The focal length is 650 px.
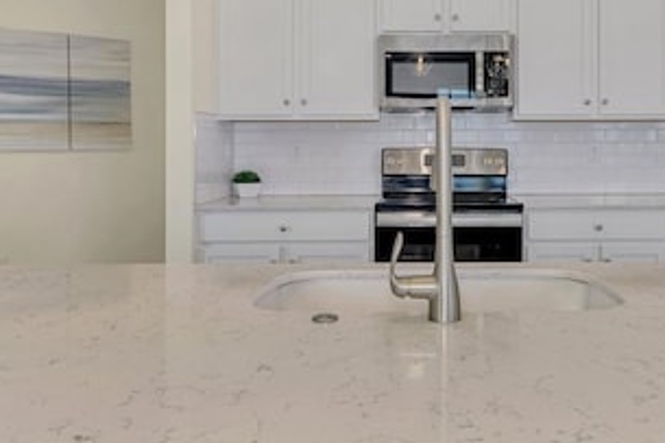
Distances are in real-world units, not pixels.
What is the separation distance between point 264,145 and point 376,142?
625 millimetres

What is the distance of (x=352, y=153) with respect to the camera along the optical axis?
11.9ft

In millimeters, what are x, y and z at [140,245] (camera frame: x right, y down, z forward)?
(-1273, 132, 4652)

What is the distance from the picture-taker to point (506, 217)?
10.0 feet

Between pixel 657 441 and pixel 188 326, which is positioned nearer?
pixel 657 441

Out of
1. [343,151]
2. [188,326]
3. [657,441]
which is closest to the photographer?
[657,441]

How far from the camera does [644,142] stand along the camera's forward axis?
3.40m

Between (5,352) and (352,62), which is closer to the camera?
(5,352)

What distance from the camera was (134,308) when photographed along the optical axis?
1.14 metres

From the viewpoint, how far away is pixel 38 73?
4160 millimetres

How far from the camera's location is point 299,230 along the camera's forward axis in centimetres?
313

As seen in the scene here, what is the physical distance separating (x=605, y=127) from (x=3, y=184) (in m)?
3.54

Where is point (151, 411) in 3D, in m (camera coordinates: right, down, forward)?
(-0.18, 0.19, 0.71)

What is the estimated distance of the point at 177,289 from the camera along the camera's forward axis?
128cm

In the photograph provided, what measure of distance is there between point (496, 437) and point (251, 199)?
289 cm

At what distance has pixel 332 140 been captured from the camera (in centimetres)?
362

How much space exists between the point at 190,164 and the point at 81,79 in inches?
69.3

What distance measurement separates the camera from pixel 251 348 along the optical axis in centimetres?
91

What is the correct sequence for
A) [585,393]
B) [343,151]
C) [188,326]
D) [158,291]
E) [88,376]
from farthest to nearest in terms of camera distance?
[343,151] > [158,291] > [188,326] > [88,376] > [585,393]

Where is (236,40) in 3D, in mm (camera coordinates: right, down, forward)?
(-475, -928, 3267)

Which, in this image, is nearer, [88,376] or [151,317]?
[88,376]

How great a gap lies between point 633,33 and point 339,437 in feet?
10.2

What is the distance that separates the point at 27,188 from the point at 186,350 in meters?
3.70
